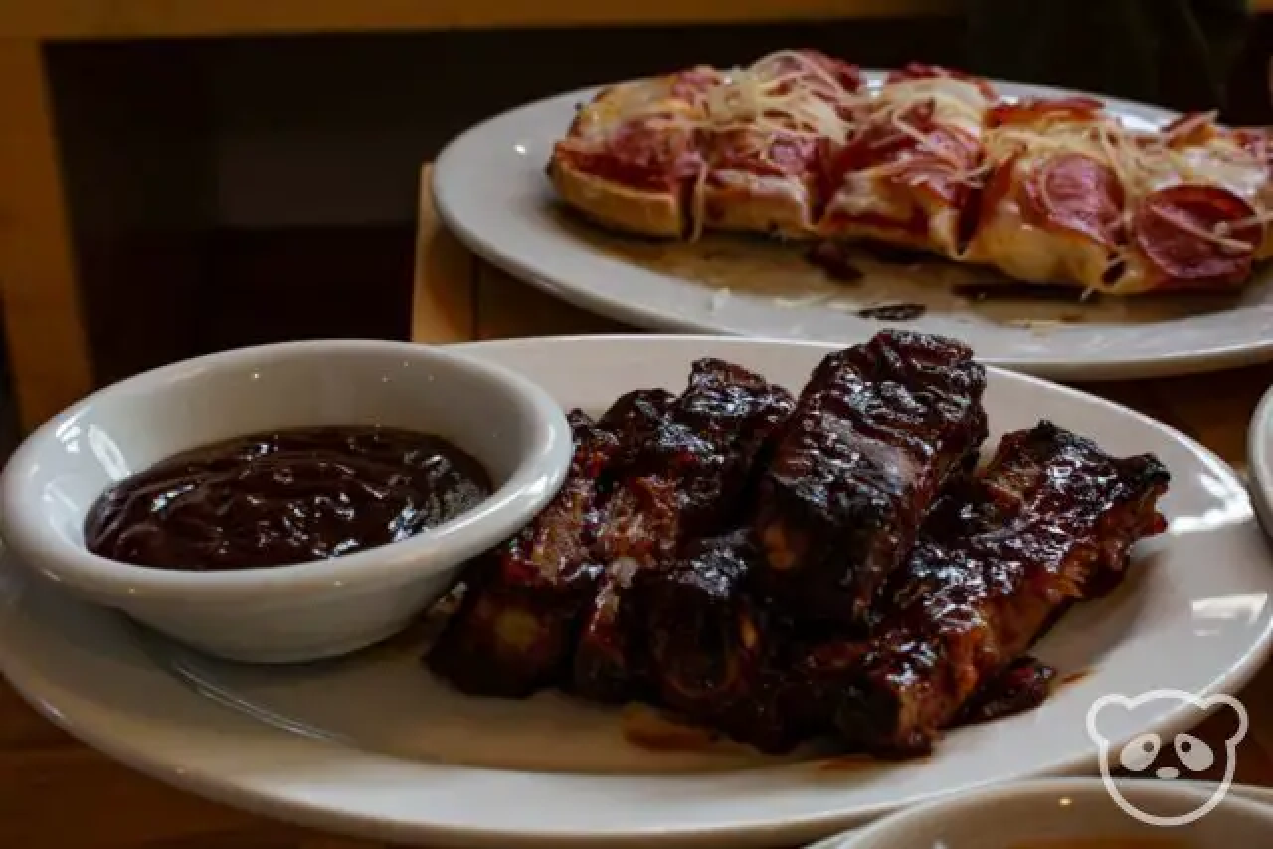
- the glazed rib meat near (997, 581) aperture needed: 3.6 centimetres
